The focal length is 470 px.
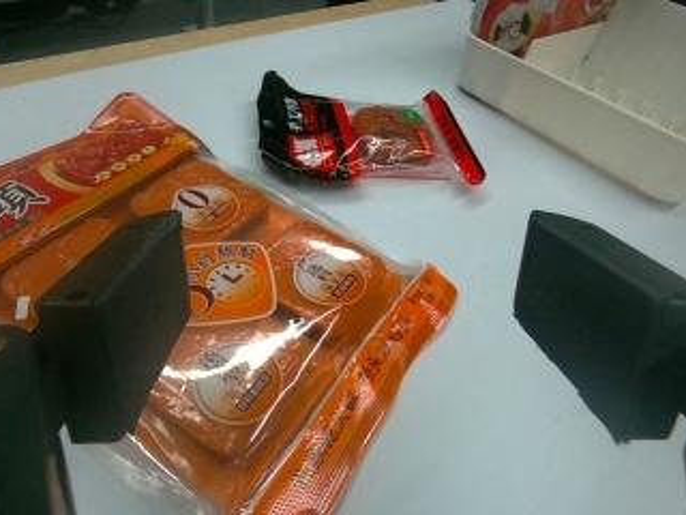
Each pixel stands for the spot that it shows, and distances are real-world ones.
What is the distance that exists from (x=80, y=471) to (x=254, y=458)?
0.215 feet

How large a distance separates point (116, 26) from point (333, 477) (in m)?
2.092

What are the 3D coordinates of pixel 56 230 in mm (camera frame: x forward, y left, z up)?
(226, 143, 13)

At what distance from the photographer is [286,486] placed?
0.171 m

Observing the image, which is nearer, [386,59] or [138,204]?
[138,204]

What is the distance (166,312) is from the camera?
0.091 meters

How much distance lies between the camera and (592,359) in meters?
0.086

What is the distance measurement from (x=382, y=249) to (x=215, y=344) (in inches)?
4.80

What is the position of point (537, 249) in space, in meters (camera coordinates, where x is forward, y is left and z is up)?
(0.098, -0.040, 0.002)

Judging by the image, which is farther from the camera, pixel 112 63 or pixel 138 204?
pixel 112 63

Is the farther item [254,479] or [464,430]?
[464,430]

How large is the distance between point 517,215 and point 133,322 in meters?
0.291

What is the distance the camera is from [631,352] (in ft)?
0.254

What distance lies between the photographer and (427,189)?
32.4 cm

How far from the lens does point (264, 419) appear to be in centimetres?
17.8

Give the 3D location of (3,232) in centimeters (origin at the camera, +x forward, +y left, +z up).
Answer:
(22.7, 17.2, 1.2)

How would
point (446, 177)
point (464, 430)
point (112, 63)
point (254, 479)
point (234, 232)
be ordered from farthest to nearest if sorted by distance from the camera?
point (112, 63)
point (446, 177)
point (234, 232)
point (464, 430)
point (254, 479)

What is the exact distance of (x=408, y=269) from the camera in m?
0.262

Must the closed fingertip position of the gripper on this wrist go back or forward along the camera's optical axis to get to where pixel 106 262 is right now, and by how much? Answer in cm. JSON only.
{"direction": "back", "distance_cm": 2.9}

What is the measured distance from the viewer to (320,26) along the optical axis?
49.0 centimetres

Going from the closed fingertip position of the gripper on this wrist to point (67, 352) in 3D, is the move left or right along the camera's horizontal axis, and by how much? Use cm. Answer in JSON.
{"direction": "left", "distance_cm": 4.2}

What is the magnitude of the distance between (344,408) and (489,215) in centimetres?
18.1

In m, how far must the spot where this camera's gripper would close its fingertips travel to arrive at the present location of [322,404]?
0.109

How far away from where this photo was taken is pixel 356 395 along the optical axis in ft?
0.661

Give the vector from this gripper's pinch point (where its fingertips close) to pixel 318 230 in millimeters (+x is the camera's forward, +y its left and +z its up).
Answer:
(146, 14, 10)

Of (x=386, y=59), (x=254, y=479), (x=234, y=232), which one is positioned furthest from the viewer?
(x=386, y=59)

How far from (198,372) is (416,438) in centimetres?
9.7
